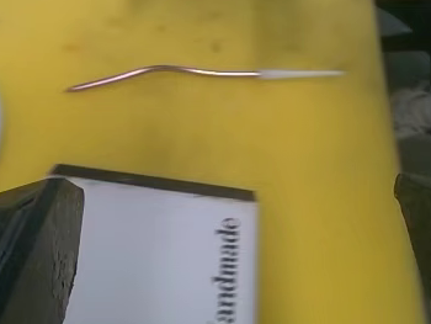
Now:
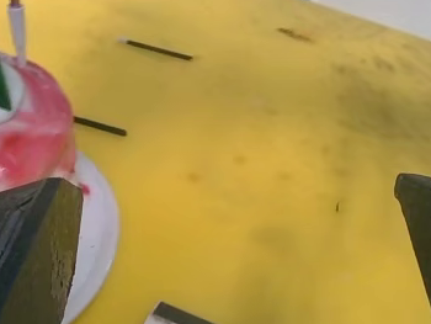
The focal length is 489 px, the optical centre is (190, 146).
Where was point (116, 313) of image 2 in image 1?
[14, 182]
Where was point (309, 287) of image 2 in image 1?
[197, 121]
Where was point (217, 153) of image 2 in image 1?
[89, 19]
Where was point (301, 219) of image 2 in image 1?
[181, 64]
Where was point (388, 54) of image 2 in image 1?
out of view
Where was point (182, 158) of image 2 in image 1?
[54, 30]
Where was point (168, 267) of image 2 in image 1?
[58, 132]
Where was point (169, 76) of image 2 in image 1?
out of view
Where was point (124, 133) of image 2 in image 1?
out of view
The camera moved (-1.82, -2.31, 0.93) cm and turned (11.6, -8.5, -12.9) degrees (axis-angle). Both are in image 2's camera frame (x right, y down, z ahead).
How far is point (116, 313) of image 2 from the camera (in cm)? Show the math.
Match in image 1: (14, 182)
Lens distortion: small
With the camera's turn undone = (14, 182) rotated by (-11.6, 8.5, 12.9) degrees = (74, 248)
Shift in y = 248 - 313 = -65 px
Pixels from centre = 248 - 146 = 102 px
Depth = (focal length × move down - pixels from centre × move ahead) / shift = (489 × (-2.31) - 102 × 0.93) / (-65) = (-1129.59 - 94.86) / (-65) = -1224.45 / (-65) = 18.8 cm
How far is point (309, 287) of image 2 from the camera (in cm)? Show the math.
Match in image 1: (197, 121)
Lens distortion: small
With the camera's turn undone = (197, 121) rotated by (-11.6, 8.5, 12.9) degrees = (265, 231)
Shift in y = 231 - 287 = -56 px
Pixels from centre = 231 - 146 = 85 px
Depth = (focal length × move down - pixels from centre × move ahead) / shift = (489 × (-2.31) - 85 × 0.93) / (-56) = (-1129.59 - 79.05) / (-56) = -1208.64 / (-56) = 21.6 cm
